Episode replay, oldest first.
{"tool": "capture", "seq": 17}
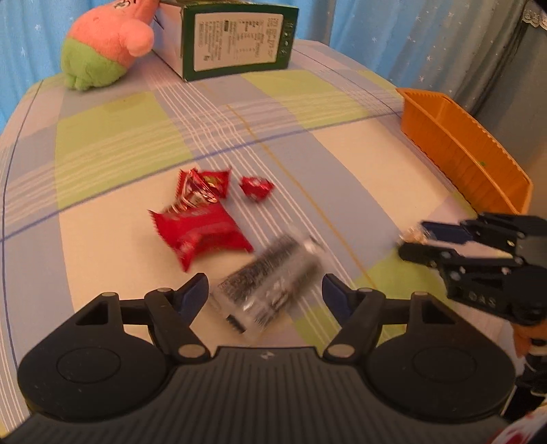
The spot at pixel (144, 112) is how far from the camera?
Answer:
0.282 metres.
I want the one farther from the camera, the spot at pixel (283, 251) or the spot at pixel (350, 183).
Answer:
The spot at pixel (350, 183).
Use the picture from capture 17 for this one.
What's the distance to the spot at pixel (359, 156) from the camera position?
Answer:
0.301 metres.
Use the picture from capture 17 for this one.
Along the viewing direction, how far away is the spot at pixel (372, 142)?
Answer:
0.327 metres.
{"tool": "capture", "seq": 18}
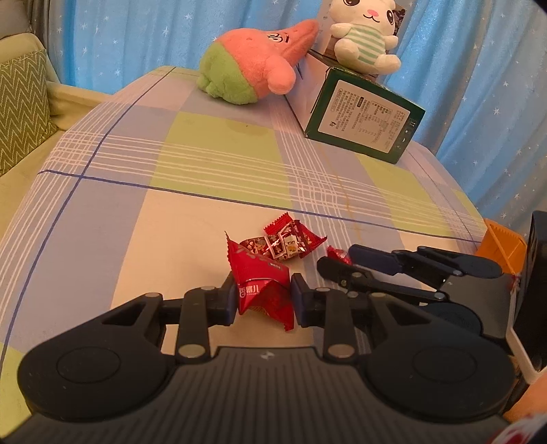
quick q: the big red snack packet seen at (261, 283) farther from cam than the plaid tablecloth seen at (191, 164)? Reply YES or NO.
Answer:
NO.
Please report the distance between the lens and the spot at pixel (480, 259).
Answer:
0.163 metres.
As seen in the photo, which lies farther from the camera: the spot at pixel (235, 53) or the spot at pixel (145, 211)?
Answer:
The spot at pixel (235, 53).
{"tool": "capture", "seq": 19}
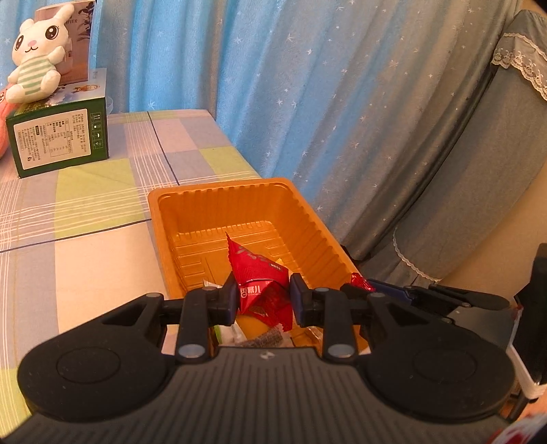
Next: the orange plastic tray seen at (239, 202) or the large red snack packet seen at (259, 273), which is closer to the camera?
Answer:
The large red snack packet.
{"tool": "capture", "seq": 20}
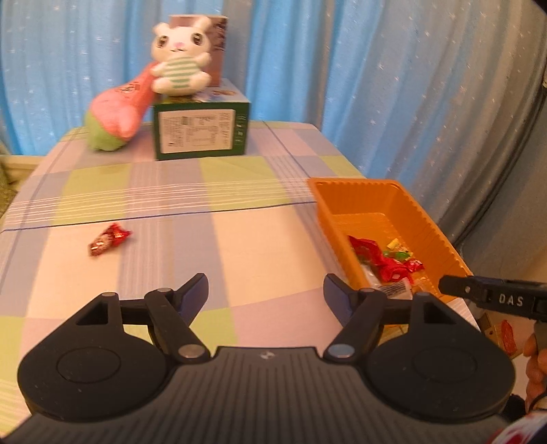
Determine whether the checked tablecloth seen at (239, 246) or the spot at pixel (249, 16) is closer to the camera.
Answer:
The checked tablecloth seen at (239, 246).
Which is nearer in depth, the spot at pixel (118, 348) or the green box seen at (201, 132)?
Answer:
The spot at pixel (118, 348).
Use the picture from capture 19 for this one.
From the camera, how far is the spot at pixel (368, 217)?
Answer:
1.347 metres.
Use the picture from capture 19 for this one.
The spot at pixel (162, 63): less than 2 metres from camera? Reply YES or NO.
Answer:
YES.
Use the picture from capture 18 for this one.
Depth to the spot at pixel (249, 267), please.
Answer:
0.142 metres.
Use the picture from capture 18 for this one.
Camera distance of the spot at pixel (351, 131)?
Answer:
0.398 metres.
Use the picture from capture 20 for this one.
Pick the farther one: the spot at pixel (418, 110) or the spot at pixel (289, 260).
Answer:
The spot at pixel (418, 110).
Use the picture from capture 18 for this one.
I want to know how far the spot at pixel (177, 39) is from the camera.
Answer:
0.640 metres.
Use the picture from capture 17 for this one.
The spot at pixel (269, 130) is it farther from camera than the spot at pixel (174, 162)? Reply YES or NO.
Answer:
YES.
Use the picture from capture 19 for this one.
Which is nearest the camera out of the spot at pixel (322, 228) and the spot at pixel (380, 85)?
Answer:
The spot at pixel (322, 228).
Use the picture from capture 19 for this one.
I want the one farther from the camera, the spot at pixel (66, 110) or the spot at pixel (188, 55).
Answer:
The spot at pixel (188, 55).
